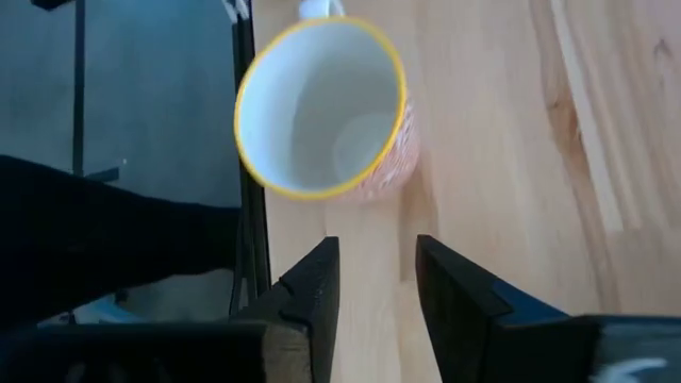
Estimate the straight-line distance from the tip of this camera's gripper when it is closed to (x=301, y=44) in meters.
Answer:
0.112

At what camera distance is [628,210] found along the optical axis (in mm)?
199

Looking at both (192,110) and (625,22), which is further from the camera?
(192,110)

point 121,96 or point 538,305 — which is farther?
point 121,96

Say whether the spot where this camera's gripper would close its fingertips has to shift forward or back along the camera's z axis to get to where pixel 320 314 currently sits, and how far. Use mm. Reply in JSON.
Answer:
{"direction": "back", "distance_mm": 43}

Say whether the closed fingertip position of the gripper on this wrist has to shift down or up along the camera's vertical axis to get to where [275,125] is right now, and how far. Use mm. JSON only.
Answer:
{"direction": "up", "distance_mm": 53}

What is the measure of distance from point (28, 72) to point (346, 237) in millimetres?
2531

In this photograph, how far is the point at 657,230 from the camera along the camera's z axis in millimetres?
194

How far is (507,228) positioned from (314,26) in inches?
6.52

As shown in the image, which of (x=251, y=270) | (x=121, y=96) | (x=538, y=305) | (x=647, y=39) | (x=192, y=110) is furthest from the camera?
(x=121, y=96)

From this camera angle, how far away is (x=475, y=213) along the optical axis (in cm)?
22.7

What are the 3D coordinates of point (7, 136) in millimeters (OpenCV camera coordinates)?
(-1886, -306, 1904)

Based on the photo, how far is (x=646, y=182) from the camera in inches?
7.79

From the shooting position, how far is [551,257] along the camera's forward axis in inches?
8.25

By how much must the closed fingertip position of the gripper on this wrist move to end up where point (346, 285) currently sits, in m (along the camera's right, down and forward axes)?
(-0.011, 0.050, 0.142)

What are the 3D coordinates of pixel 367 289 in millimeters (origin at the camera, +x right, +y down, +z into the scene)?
(15, 70, 246)

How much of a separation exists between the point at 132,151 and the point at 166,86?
332 mm

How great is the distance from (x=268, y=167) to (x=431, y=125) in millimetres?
130

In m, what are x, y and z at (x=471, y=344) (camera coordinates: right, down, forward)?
(0.025, 0.030, 0.068)

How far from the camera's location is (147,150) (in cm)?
152.1

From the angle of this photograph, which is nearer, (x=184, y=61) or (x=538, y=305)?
(x=538, y=305)

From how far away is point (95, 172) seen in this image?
63.86 inches

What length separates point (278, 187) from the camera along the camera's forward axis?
0.158 meters

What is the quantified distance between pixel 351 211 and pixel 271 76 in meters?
0.118

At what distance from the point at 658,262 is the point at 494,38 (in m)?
0.168

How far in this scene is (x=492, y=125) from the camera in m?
0.231

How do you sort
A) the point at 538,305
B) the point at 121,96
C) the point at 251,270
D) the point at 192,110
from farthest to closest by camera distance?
the point at 121,96, the point at 192,110, the point at 251,270, the point at 538,305
